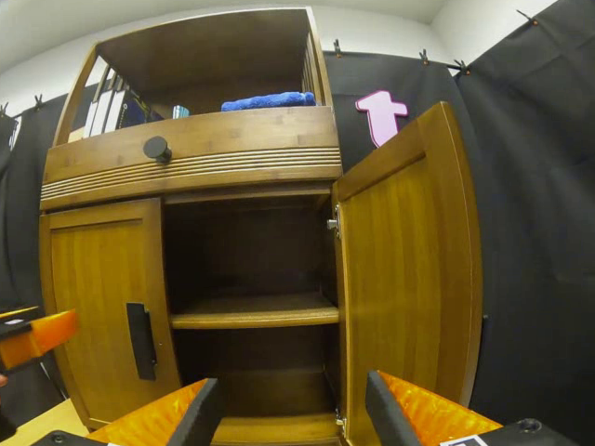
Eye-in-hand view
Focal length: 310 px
Prompt: Using depth, how far is the shelf near (256, 313) from the blue cloth near (267, 101)?
Response: 384 mm

Prompt: How far is pixel (429, 228) from where the picture was taken?
Response: 185 mm

Prompt: Check if the wooden shoe cabinet near (191, 158) is closer to camera than the blue cloth near (267, 101). (Y/N)
Response: Y

